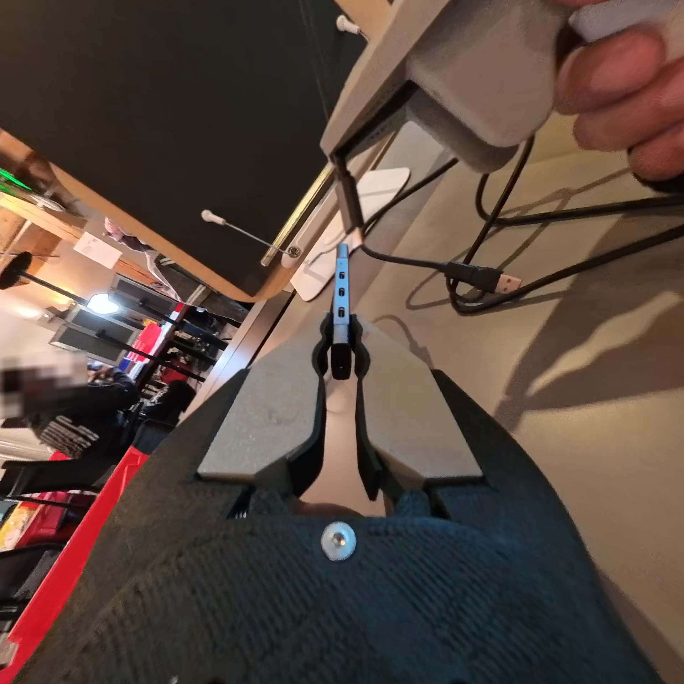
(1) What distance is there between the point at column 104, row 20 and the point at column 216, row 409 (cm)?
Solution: 37.6cm or so.
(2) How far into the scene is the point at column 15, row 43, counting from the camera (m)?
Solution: Depth: 0.235m.
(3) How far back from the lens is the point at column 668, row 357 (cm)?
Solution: Maybe 12.0cm.
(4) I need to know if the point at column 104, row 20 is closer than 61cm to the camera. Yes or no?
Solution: yes
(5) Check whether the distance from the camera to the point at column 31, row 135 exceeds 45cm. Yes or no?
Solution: no
